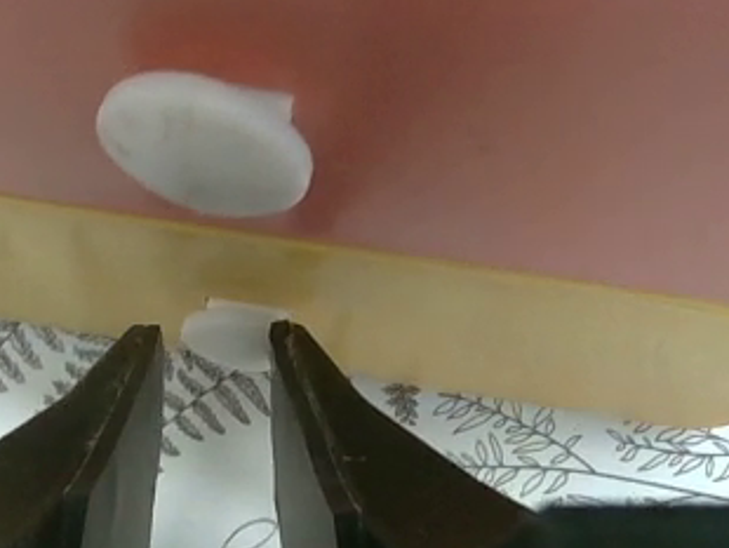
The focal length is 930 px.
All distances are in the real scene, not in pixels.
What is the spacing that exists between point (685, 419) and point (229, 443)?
8.9 centimetres

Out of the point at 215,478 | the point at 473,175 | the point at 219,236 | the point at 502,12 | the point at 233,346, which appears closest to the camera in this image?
the point at 502,12

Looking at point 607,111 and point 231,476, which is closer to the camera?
point 607,111

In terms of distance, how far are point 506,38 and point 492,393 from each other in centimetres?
12.0

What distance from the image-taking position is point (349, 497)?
3.21 inches

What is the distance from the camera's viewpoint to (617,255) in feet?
0.396

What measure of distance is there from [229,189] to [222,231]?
29 mm

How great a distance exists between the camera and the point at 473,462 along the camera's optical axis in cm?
19.6

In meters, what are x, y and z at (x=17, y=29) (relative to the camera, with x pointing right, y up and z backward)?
(-0.035, 0.025, -0.088)

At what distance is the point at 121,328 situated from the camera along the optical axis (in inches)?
7.25

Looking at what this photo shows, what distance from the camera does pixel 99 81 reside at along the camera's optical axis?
0.095 m

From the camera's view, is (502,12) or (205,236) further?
(205,236)

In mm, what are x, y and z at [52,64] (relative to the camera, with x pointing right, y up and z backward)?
(-33, 22, -94)

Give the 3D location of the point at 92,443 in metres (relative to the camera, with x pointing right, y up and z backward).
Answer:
(-0.028, -0.017, -0.092)

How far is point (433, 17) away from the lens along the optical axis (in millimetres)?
79

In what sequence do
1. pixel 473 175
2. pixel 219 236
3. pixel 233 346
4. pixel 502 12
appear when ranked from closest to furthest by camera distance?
pixel 502 12 < pixel 473 175 < pixel 219 236 < pixel 233 346

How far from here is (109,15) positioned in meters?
0.084

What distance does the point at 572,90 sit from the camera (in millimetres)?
87

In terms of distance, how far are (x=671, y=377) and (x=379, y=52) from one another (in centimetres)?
10.2

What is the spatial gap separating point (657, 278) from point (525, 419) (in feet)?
0.258

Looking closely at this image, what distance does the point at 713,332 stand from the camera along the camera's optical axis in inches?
5.67

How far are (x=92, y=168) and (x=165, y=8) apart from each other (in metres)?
0.039
